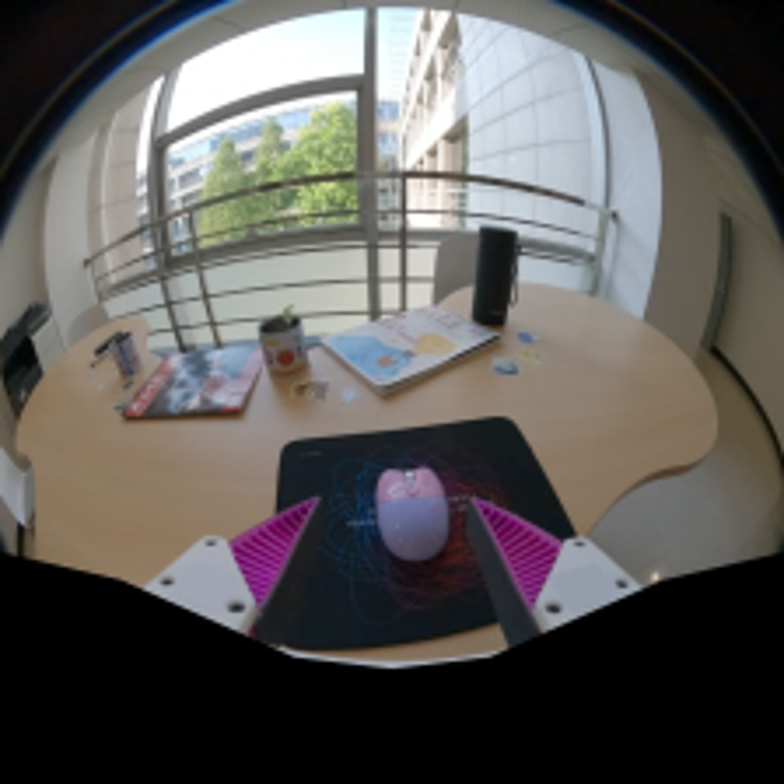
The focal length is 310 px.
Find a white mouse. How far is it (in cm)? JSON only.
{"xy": [414, 512], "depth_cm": 24.7}
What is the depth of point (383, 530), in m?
0.25
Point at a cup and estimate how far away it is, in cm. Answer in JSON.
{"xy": [285, 348], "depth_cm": 44.2}
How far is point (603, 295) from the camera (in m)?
1.62
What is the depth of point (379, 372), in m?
0.47
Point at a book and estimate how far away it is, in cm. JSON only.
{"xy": [190, 383], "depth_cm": 46.3}
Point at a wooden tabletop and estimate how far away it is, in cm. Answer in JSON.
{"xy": [596, 404], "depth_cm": 41.8}
